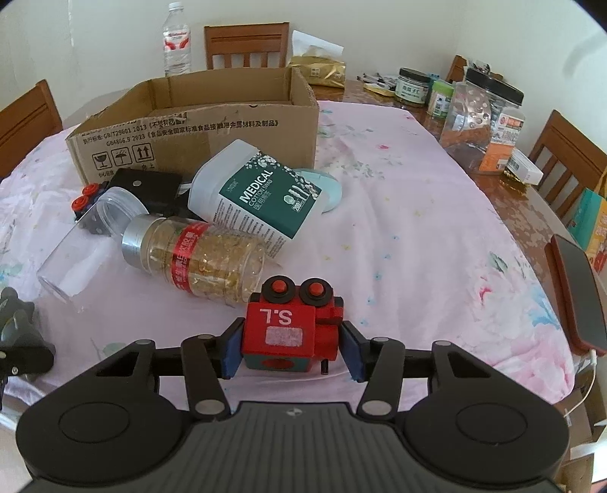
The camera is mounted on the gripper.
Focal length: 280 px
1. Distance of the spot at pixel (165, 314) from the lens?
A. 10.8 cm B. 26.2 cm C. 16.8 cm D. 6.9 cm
C
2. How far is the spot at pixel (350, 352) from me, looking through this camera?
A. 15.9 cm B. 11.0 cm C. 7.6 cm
B
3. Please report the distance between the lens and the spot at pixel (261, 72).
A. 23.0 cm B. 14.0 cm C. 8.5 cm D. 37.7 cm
D
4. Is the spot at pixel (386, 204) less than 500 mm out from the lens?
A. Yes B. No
A
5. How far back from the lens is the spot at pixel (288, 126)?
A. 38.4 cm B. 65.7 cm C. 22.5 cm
C
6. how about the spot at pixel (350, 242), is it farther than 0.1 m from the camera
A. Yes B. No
A
